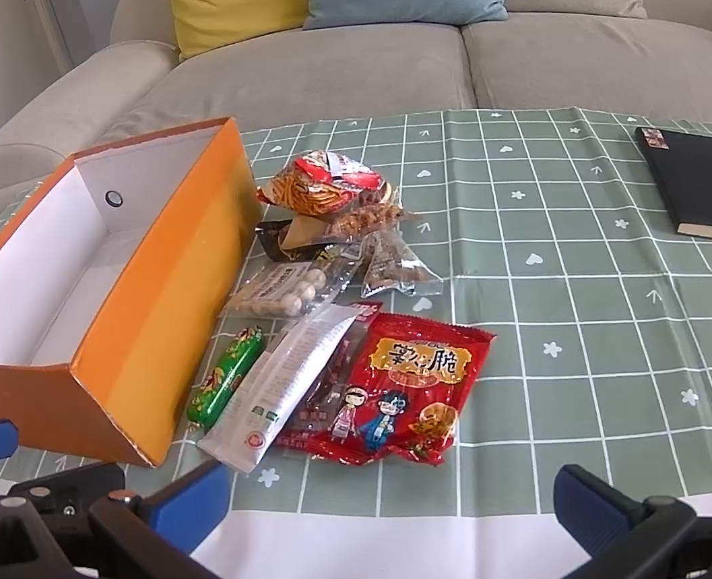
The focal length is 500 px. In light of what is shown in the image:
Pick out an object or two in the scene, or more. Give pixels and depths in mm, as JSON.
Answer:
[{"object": "orange chips bag", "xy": [331, 184], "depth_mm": 420}, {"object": "red packet", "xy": [408, 393], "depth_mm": 303}, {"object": "long white packet", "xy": [287, 393], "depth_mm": 317}, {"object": "empty orange box", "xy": [132, 359], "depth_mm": 299}, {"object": "green sausage stick", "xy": [226, 379], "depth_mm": 345}]

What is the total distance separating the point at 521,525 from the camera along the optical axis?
25.2 cm

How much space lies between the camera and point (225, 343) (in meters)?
0.39

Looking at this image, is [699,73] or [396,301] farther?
[699,73]

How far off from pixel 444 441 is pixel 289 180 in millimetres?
270

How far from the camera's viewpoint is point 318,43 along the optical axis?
938 mm

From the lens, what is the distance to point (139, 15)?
1.21 metres

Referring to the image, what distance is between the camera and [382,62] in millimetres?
802

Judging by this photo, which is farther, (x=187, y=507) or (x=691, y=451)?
(x=691, y=451)

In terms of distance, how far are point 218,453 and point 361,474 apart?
0.10 m

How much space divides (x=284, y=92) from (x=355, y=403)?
2.044 feet

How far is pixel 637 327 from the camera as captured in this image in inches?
13.27

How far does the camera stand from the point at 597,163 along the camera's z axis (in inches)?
19.86

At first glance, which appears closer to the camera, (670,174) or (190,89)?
(670,174)

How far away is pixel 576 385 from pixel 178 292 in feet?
0.95

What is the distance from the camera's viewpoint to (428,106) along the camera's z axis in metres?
0.68

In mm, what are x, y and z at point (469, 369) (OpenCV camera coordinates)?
(71, 50, 309)

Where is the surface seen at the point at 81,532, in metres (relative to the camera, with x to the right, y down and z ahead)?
(-0.053, 0.044, 0.077)
